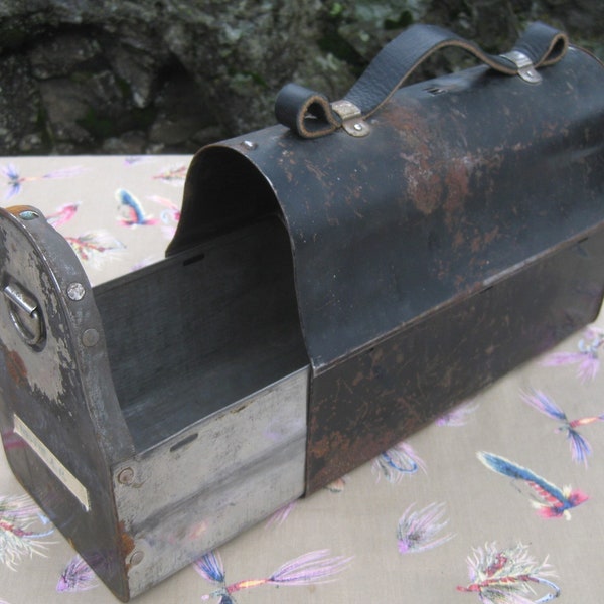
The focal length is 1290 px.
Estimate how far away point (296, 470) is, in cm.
73.7
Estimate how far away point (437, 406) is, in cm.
80.3
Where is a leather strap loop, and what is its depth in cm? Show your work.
Pixel: (400, 68)
Endpoints: (275, 113), (565, 34)
Span in pixels = √((565 - 275)² + (113 - 34)²) = 301 px
Physical span ≈ 17.2 cm
Depth = focal length · physical span / span in pixels = 1290 · 17.2 / 301 = 73.7 cm
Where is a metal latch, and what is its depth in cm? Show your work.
Pixel: (523, 66)
Endpoints: (509, 52), (539, 82)
Span in pixels = √((539 - 509)² + (82 - 52)²) = 42 px
Physical span ≈ 2.6 cm
Depth = focal length · physical span / span in pixels = 1290 · 2.6 / 42 = 79.9 cm
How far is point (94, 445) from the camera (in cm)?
63.4
